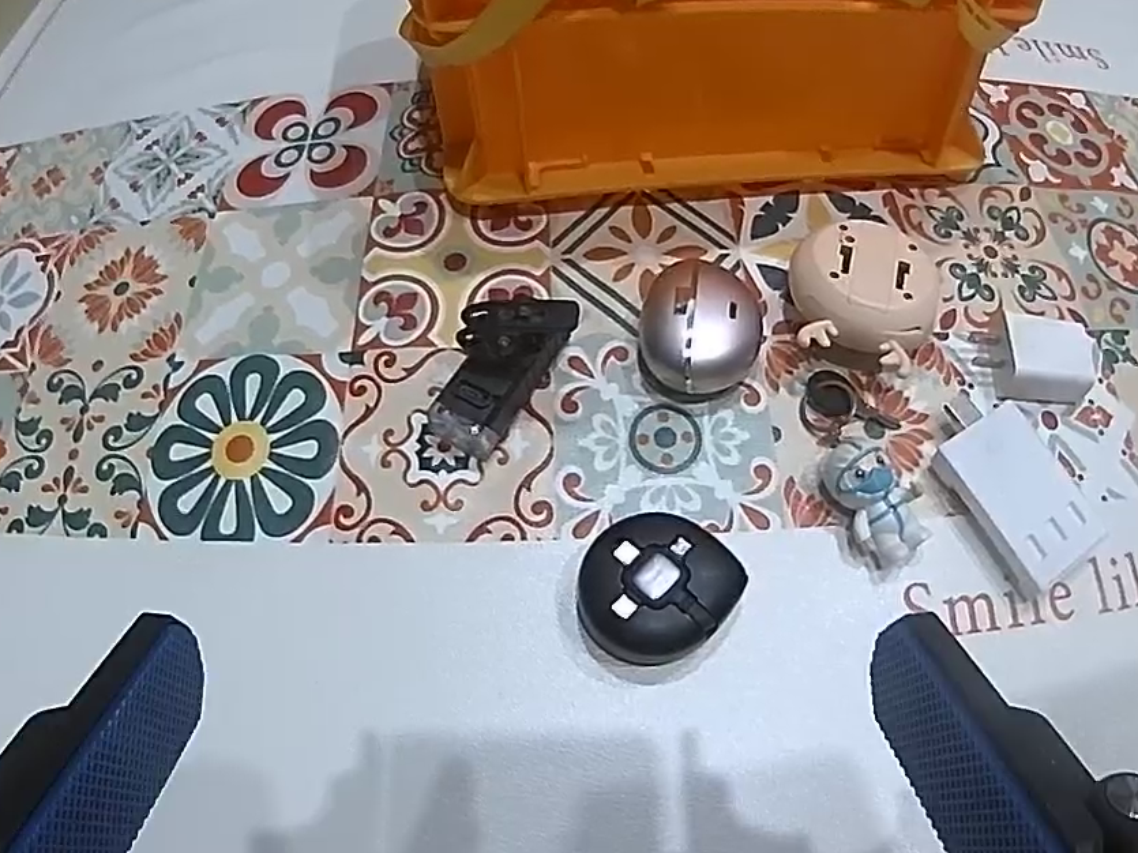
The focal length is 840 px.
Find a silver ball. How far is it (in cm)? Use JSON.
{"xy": [699, 326], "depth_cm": 33.8}
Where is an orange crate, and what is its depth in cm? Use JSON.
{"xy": [727, 104], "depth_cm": 37.6}
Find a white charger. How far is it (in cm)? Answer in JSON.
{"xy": [1040, 363], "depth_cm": 32.5}
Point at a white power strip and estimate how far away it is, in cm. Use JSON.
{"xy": [1024, 502], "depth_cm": 29.9}
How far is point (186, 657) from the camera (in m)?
0.106
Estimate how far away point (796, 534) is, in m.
0.318
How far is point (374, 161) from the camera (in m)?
0.446
